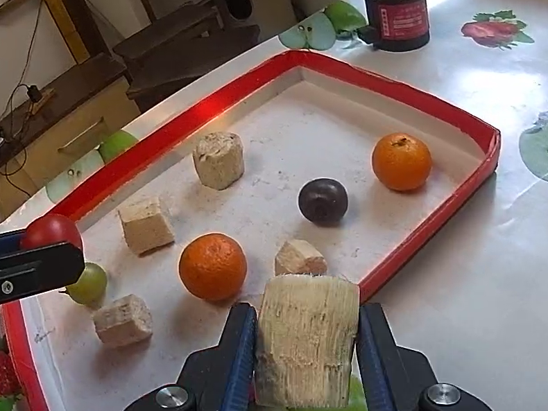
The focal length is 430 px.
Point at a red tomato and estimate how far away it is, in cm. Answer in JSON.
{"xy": [47, 230], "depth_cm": 16.3}
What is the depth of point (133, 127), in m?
0.344
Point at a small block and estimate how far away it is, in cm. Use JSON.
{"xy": [124, 324], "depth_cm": 20.6}
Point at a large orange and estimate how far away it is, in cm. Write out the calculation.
Location: (213, 261)
Opposite edges: (180, 256), (245, 277)
Size in the image = √((245 - 180)² + (277 - 256)²) = 68 px
Real size ≈ 3.6 cm
Depth = focal length · real size / size in the image = 430 · 3.6 / 68 = 22.8 cm
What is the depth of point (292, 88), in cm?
36.1
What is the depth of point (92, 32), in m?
1.740
